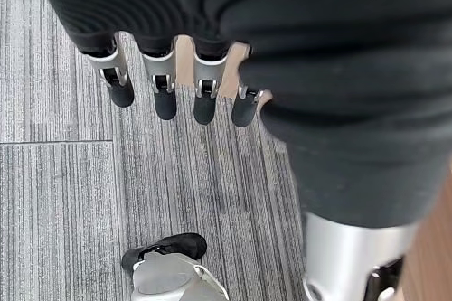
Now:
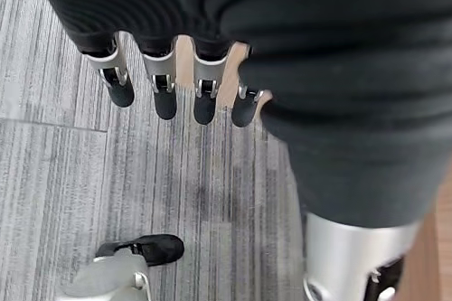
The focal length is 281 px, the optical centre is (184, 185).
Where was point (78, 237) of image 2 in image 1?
[100, 248]
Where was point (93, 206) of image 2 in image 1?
[111, 216]
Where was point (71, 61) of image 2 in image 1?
[67, 75]
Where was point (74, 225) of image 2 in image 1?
[95, 237]
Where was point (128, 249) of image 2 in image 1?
[154, 252]
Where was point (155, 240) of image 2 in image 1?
[176, 241]
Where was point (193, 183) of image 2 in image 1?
[205, 179]
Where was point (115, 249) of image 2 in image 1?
[139, 254]
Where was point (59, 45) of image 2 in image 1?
[52, 62]
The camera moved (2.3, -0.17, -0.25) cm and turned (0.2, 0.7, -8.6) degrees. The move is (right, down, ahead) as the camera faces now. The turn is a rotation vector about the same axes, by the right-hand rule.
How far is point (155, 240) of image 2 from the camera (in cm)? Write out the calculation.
Same point in image 1: (176, 241)
Lens distortion: small
Without the rotation = (176, 241) rotated by (-0.2, -0.7, 8.6) degrees = (164, 240)
Shift in x = 164 - 155 = 9 px, too small to triangulate
Estimated depth ≈ 59.8 cm
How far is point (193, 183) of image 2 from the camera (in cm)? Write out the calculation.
Same point in image 1: (205, 179)
Lens distortion: small
Without the rotation = (205, 179) rotated by (-0.2, -0.7, 8.6) degrees = (202, 183)
Shift in x = 202 - 193 = 9 px, too small to triangulate
Estimated depth ≈ 65.8 cm
